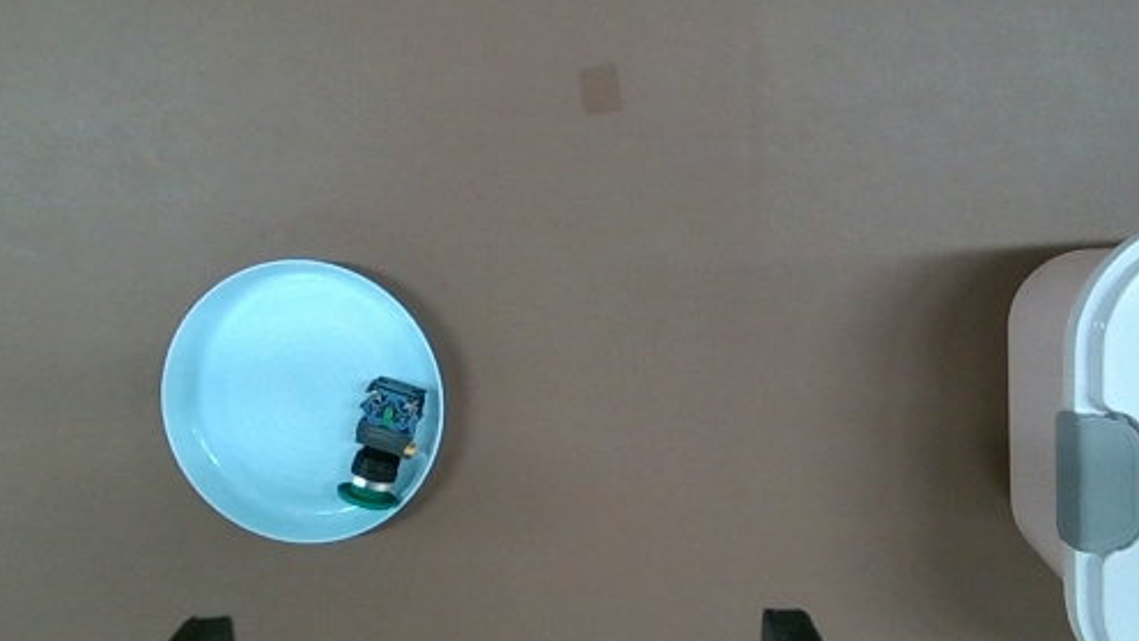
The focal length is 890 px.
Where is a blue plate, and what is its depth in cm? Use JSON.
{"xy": [274, 357], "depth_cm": 58.5}
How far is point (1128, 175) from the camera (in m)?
0.539
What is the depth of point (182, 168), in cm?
57.9
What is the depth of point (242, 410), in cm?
58.9
